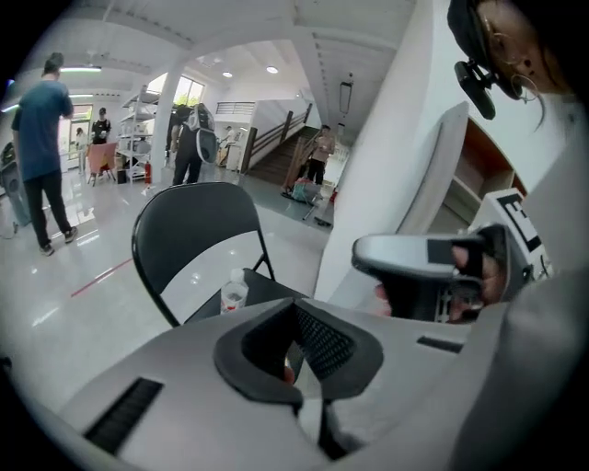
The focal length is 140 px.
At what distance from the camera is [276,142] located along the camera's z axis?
14.548ft

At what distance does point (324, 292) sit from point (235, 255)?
92.9 cm

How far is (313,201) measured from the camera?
2.772 meters

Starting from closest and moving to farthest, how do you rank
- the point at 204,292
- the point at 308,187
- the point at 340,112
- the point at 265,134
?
1. the point at 204,292
2. the point at 308,187
3. the point at 340,112
4. the point at 265,134

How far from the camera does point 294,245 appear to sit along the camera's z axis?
177.1 centimetres

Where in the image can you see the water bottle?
(234, 295)

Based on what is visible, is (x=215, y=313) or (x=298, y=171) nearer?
(x=215, y=313)

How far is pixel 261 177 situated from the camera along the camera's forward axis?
12.208 ft

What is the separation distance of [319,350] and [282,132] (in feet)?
19.087

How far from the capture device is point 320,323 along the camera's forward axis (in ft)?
0.236

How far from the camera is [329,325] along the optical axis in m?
0.066

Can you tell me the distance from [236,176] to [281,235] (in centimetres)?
256.1

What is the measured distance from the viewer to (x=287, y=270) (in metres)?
1.365

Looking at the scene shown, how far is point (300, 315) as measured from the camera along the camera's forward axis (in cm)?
9.2

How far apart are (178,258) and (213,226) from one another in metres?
0.132

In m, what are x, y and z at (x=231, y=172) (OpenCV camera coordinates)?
(-1.794, -1.776, 3.575)

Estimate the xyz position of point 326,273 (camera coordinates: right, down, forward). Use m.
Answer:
(0.253, 0.312, 1.062)

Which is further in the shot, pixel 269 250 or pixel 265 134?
pixel 265 134
